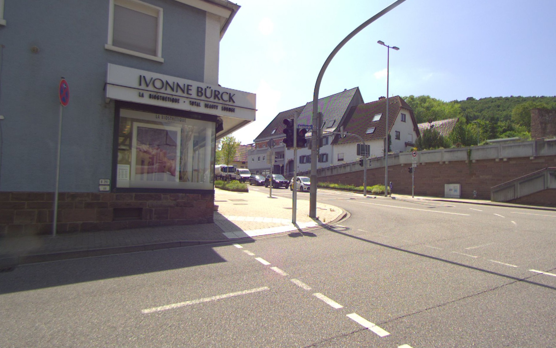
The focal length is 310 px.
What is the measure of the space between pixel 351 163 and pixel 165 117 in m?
35.6

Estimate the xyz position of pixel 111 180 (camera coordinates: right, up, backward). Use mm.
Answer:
(-4230, -163, -7877)

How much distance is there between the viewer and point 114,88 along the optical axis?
7474mm

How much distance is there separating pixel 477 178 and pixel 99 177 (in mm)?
31332

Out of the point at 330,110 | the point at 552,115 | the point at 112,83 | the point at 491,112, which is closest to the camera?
the point at 112,83

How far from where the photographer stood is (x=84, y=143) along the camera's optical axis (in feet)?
24.9

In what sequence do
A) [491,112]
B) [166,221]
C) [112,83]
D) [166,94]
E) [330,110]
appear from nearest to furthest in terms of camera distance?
[112,83]
[166,94]
[166,221]
[330,110]
[491,112]

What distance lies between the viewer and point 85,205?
7580mm

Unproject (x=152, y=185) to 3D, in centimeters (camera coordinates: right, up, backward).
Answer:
(-344, -31, -844)

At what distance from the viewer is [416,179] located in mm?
33892

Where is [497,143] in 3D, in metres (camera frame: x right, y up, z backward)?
(19.42, 2.54, -27.08)

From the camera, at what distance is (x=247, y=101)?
9326 mm

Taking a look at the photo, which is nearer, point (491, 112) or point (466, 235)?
point (466, 235)

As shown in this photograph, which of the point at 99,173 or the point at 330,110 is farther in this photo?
the point at 330,110

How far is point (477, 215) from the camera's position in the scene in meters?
12.5

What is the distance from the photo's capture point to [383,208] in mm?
14684

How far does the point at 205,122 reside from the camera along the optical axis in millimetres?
9322

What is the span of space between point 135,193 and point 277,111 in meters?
67.0

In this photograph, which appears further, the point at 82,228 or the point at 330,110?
the point at 330,110

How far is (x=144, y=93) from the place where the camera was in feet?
25.6

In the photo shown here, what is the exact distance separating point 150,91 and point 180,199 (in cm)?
289

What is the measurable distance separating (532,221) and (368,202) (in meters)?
8.11

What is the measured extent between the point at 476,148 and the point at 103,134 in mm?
30913
